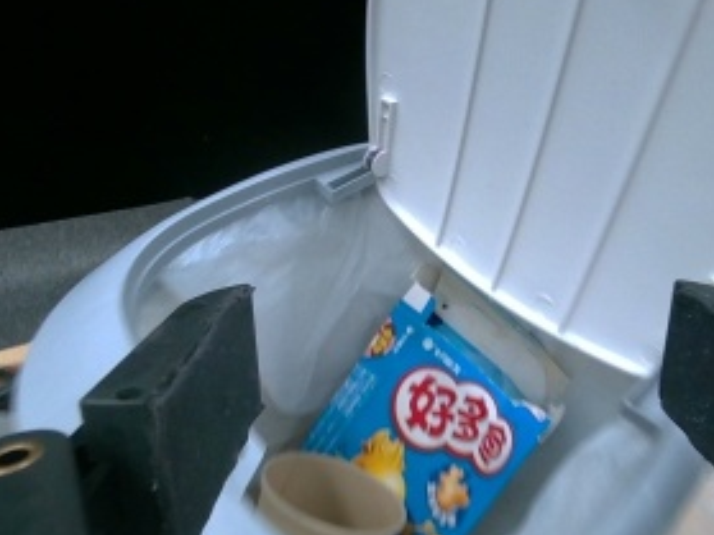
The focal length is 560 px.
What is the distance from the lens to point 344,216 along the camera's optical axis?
273 millimetres

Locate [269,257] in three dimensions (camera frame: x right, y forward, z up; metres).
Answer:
(-0.038, 0.256, 0.005)

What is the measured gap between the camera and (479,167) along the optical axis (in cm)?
21.4

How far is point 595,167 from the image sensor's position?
172mm

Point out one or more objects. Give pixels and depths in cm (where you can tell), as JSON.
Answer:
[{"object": "box", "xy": [441, 449], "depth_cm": 27.2}, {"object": "tan paper cup", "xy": [333, 513]}, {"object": "raised lid", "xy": [638, 131], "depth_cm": 15.7}]

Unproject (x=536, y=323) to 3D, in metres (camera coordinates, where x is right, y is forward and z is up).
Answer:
(0.071, 0.213, -0.022)

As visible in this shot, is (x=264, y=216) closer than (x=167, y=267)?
No

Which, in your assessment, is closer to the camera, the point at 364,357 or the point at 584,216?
the point at 584,216

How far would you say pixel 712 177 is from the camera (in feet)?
0.47

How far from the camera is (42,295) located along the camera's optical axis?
4.836 feet

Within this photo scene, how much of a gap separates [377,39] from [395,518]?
21.6 cm

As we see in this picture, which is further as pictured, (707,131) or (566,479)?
(566,479)

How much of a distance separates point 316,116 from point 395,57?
4.617 ft

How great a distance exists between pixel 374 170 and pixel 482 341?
10.0 cm

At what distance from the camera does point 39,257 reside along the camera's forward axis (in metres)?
1.58

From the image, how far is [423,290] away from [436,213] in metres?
0.05

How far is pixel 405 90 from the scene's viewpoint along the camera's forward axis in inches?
9.16

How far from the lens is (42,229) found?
1.66 meters
